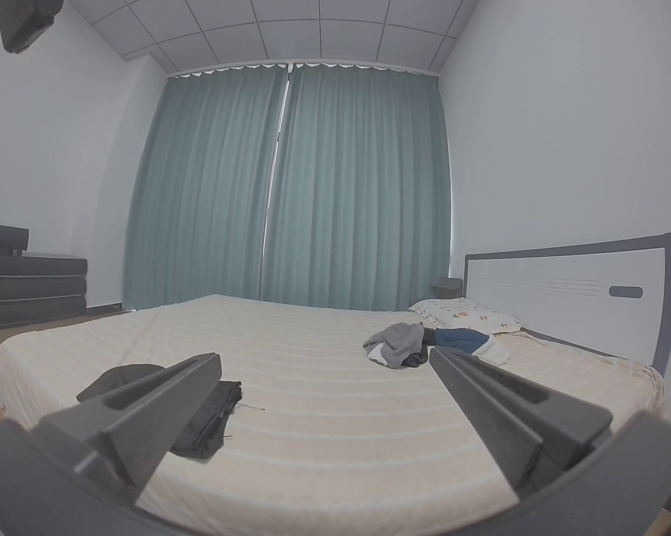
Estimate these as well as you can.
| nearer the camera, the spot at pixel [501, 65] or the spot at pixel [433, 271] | The spot at pixel [501, 65] |
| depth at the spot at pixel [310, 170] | 1.9 meters |
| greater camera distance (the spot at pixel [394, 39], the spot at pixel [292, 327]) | The spot at pixel [394, 39] |
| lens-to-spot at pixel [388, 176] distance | 2.0 meters |
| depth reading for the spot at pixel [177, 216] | 1.9 meters |
